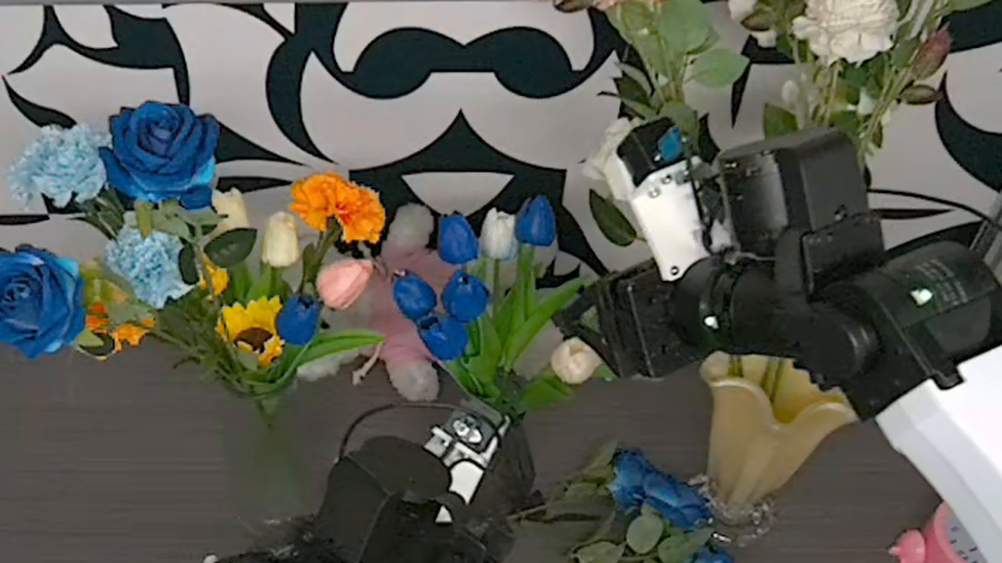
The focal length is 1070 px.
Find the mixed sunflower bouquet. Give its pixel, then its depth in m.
(129, 227), 0.668 m
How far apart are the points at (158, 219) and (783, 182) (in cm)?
36.7
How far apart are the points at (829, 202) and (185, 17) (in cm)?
67.5
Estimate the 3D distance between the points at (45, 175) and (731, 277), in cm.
47.5
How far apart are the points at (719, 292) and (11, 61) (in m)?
0.745
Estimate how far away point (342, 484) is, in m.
0.589
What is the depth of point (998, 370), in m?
0.492
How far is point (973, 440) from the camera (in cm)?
48.1
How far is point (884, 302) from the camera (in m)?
0.497
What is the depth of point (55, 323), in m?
0.602
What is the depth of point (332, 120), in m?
1.081
